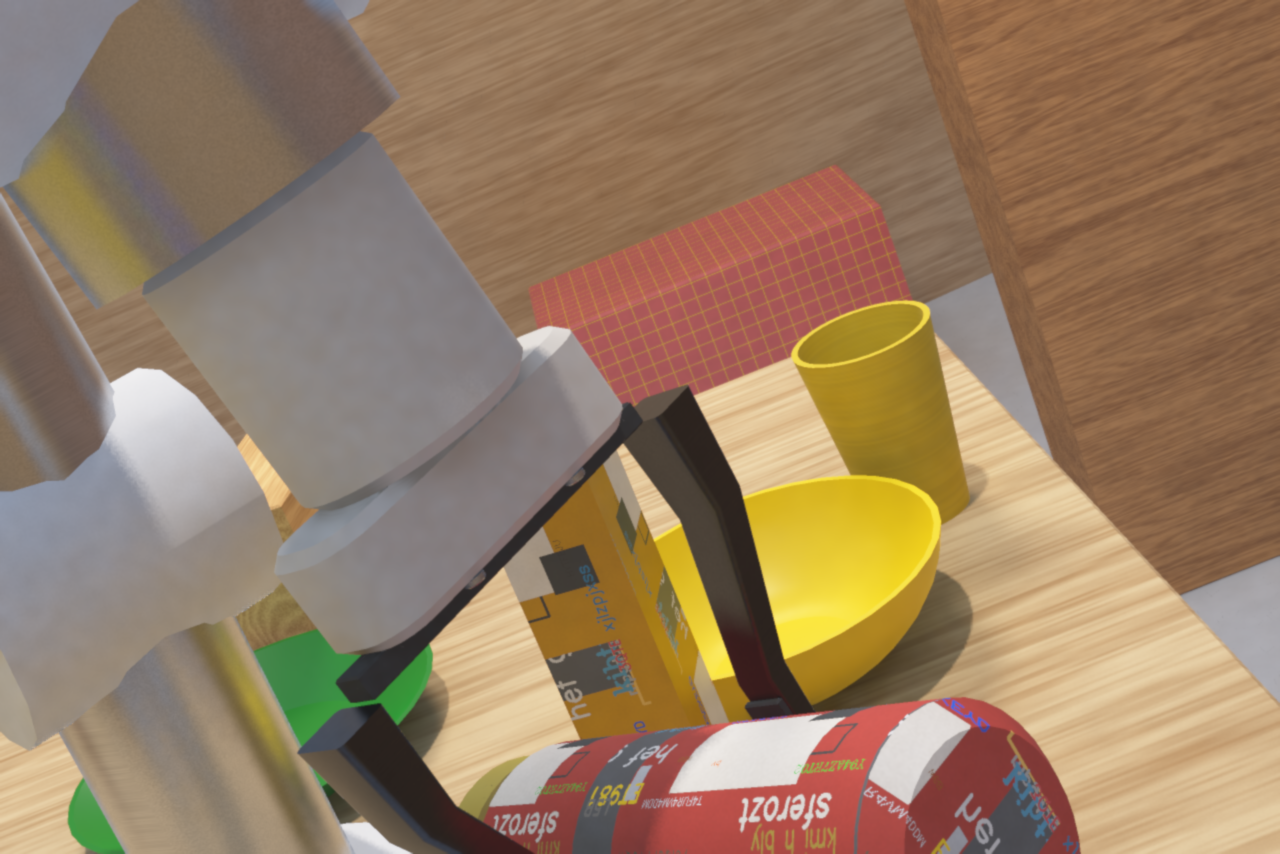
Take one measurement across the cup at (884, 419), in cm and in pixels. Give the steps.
Actual span ≈ 5.6 cm
Endpoints: (829, 431), (949, 405)
Span in the image = √((949 - 829)² + (431 - 405)²) = 123 px
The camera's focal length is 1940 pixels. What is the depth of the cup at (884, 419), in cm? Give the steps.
Depth = focal length × actual span / span in the image = 1940 × 5.6 / 123 = 88.3 cm
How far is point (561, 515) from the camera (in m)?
0.64
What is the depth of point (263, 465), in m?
1.05
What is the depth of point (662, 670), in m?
0.66
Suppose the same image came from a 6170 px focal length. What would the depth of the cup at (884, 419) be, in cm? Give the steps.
Depth = focal length × actual span / span in the image = 6170 × 5.6 / 123 = 280.9 cm
